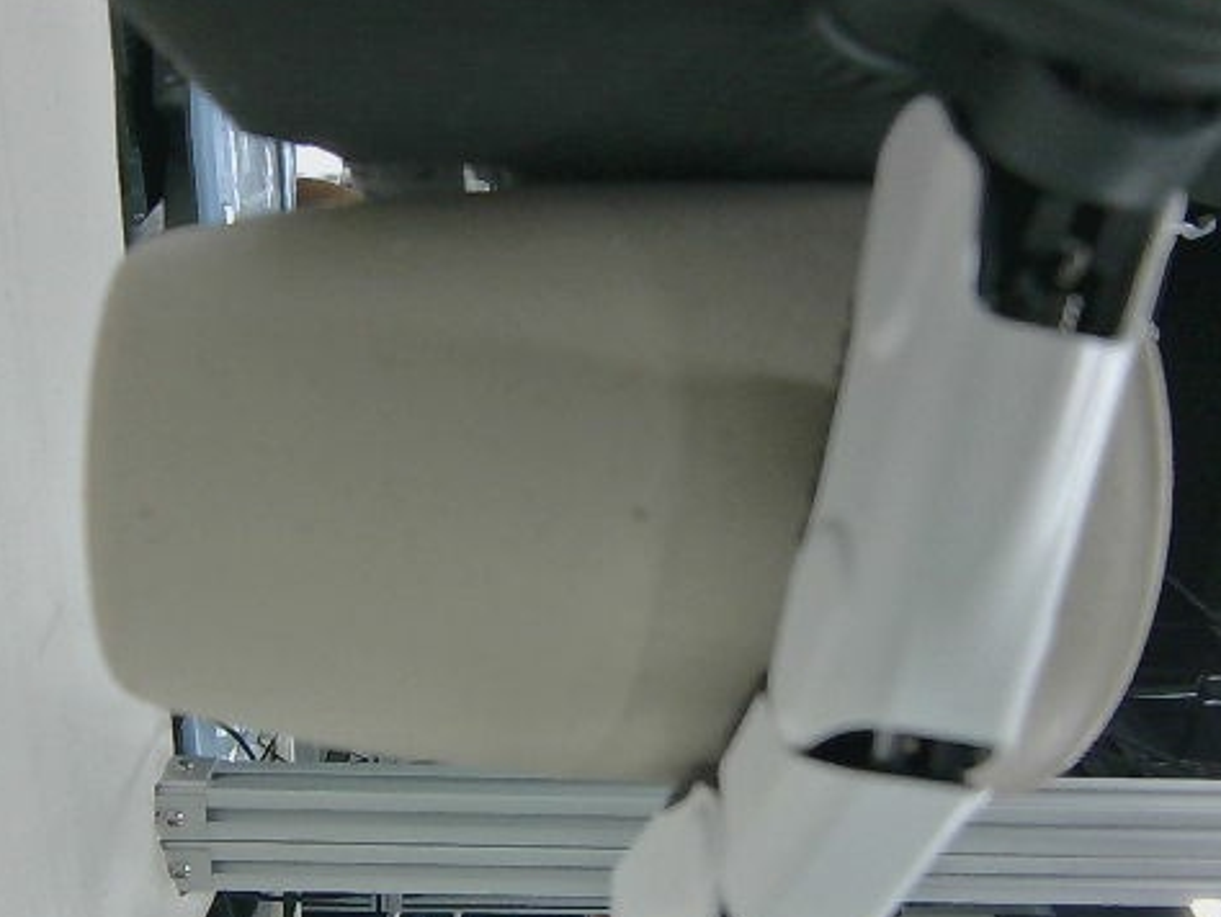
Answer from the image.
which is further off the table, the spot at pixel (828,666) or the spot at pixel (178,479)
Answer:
the spot at pixel (828,666)
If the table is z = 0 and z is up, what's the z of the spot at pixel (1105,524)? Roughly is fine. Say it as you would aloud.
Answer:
two hundred thirty-four millimetres
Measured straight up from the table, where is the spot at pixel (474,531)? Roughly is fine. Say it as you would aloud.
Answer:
one hundred eighty-one millimetres
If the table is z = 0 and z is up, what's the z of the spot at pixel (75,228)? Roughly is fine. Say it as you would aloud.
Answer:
zero millimetres
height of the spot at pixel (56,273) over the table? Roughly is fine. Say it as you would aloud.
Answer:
zero millimetres
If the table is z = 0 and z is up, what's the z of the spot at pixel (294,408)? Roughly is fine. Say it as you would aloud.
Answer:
one hundred sixty-five millimetres
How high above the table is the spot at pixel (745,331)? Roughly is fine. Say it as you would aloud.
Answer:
two hundred three millimetres
